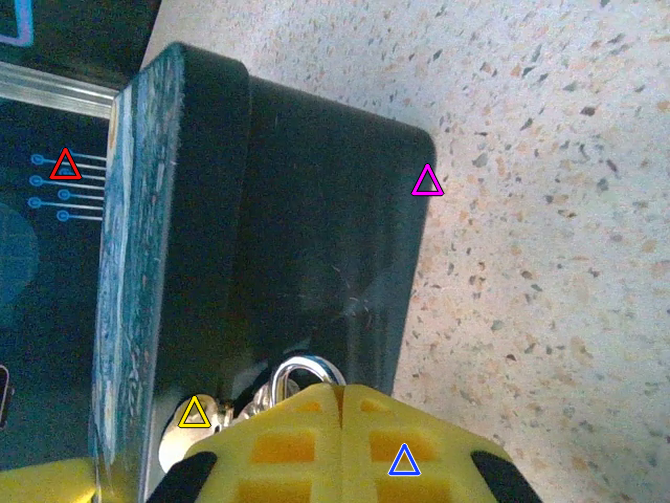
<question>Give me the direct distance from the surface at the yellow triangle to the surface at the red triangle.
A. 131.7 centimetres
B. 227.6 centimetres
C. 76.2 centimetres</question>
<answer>C</answer>
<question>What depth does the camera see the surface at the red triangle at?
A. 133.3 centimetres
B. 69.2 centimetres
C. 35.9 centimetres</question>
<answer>B</answer>
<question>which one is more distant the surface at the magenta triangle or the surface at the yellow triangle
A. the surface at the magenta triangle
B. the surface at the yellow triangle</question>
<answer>A</answer>
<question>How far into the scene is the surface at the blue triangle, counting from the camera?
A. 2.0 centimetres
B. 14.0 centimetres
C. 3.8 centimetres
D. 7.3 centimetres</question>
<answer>D</answer>
